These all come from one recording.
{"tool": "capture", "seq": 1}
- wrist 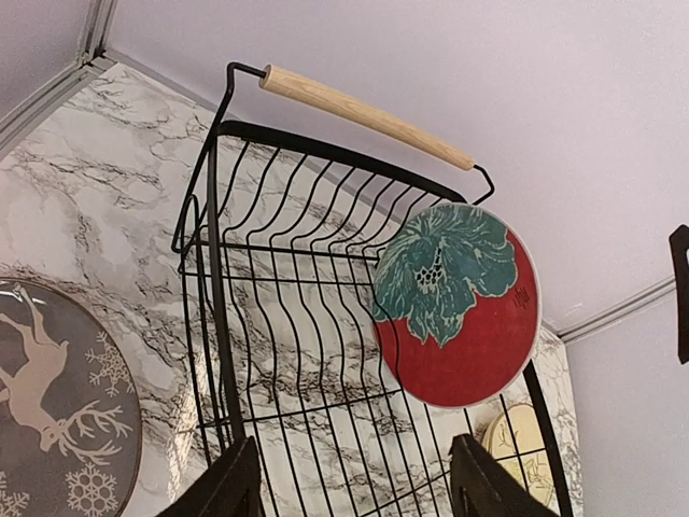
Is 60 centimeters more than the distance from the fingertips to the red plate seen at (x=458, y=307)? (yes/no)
Yes.
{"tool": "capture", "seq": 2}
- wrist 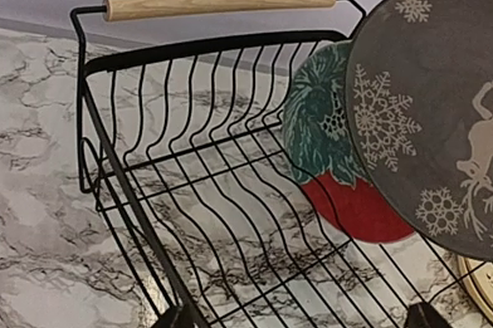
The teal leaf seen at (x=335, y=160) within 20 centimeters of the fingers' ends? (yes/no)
No.
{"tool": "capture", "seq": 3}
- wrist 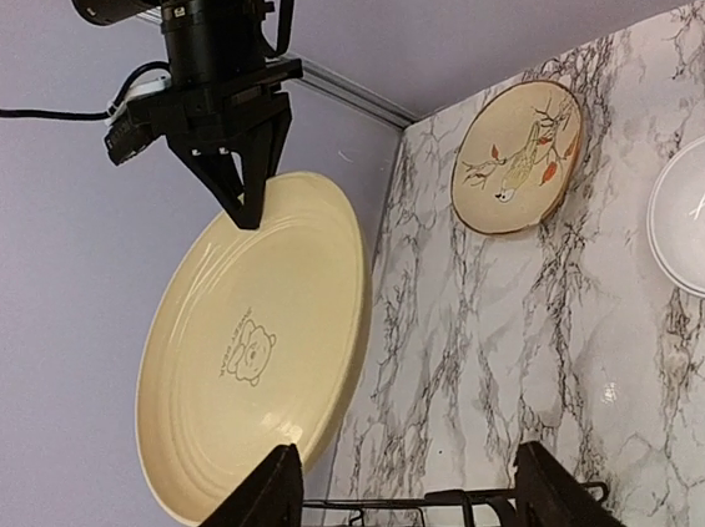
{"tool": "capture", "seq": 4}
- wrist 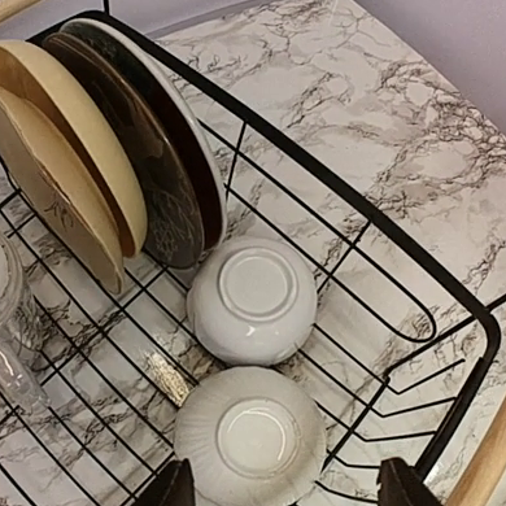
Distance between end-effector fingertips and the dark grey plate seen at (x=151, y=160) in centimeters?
22.4 centimeters.
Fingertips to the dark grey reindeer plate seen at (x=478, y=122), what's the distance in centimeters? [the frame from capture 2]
22.6 centimeters.
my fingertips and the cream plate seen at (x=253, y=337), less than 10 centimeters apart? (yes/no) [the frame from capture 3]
No.
